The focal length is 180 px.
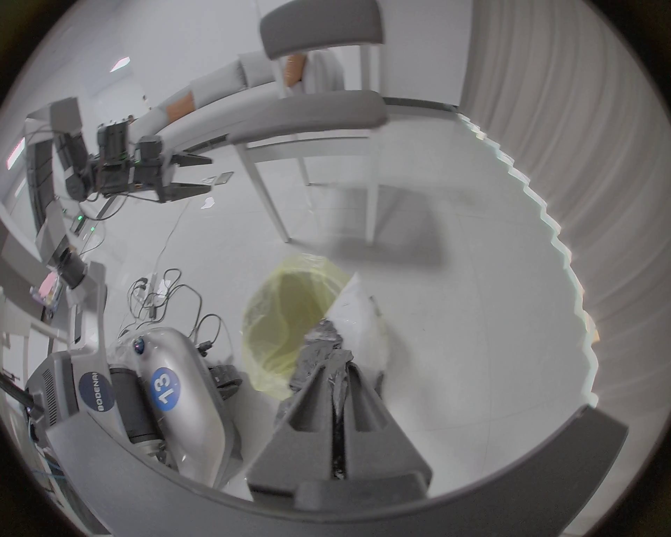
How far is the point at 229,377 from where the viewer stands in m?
0.408

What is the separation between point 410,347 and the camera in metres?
0.487

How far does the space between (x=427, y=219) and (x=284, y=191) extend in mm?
710

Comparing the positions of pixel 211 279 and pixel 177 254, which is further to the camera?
pixel 177 254

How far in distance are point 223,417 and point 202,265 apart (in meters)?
0.661

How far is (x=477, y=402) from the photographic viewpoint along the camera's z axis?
372mm

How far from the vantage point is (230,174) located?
3.549 feet

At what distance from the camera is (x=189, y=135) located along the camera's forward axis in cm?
125.2

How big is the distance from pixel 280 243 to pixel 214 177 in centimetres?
96.1

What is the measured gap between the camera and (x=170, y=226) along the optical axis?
914 millimetres

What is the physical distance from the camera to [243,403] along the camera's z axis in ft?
1.468

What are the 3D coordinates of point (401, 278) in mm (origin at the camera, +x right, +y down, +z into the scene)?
(224, 35, 594)

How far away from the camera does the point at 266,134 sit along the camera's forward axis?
12.60 inches

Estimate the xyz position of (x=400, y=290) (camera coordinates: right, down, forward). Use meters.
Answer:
(0.216, 0.073, 0.574)

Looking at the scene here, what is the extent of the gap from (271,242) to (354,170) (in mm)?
593

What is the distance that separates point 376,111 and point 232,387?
76.2 centimetres

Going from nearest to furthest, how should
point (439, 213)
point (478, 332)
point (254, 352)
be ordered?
point (254, 352)
point (478, 332)
point (439, 213)

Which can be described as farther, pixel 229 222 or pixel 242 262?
pixel 229 222

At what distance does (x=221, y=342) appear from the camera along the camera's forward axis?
54.8 cm

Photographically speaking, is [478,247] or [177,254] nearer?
[478,247]

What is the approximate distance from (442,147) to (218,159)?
1798mm

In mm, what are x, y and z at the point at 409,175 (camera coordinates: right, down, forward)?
(395, -491, 856)

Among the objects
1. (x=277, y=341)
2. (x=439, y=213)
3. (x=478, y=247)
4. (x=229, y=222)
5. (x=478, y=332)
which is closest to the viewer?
(x=277, y=341)
